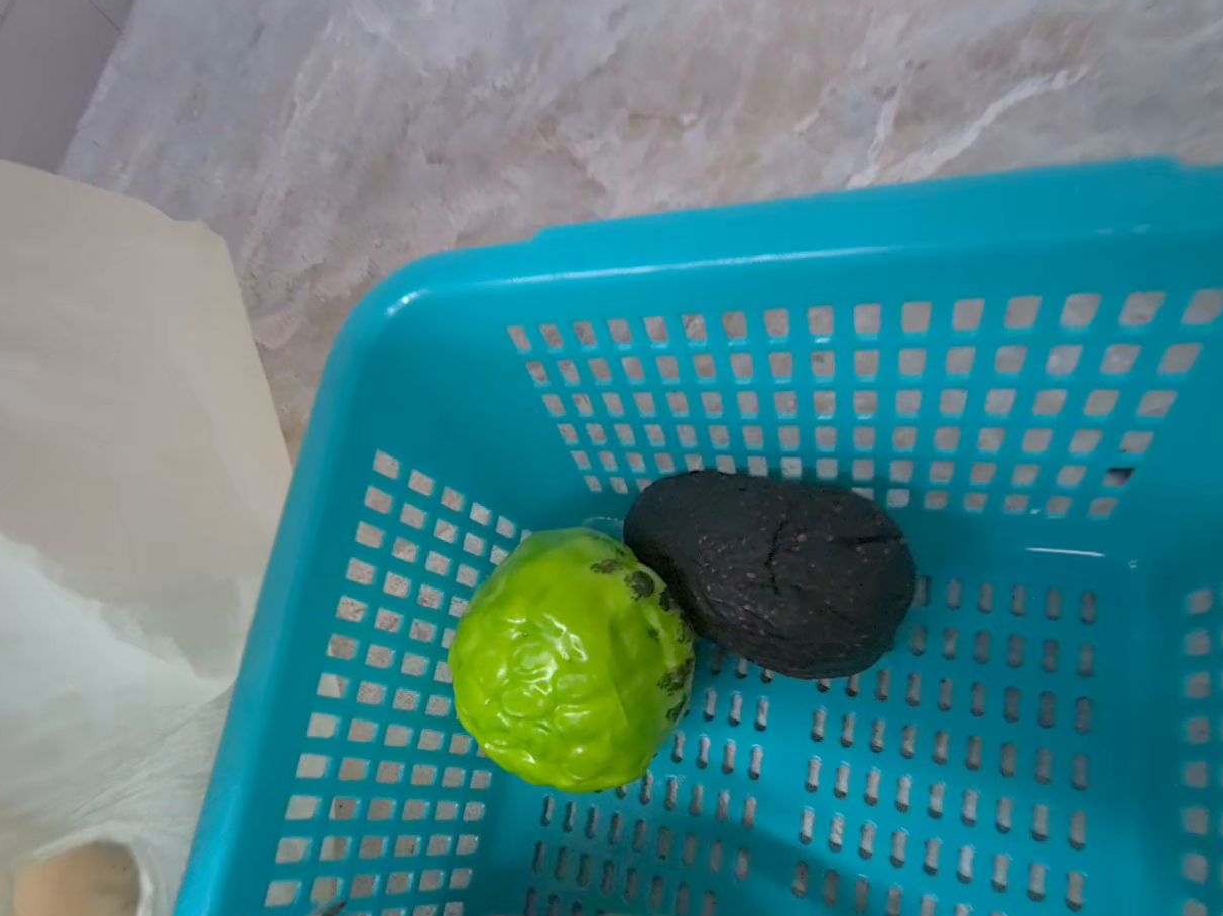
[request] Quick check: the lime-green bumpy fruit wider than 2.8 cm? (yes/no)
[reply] Yes
